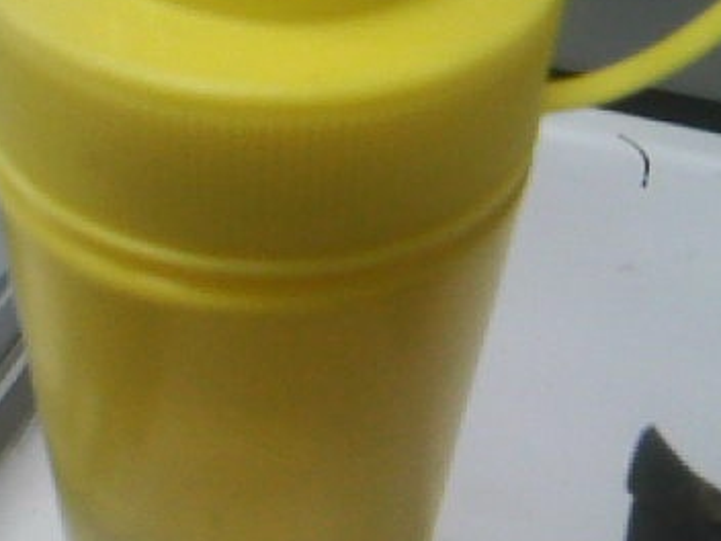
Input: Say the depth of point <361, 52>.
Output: 9.1 cm
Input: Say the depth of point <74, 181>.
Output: 9.6 cm
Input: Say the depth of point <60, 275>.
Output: 10.6 cm
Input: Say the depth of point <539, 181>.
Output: 34.8 cm
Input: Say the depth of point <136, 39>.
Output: 9.0 cm
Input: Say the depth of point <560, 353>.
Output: 29.2 cm
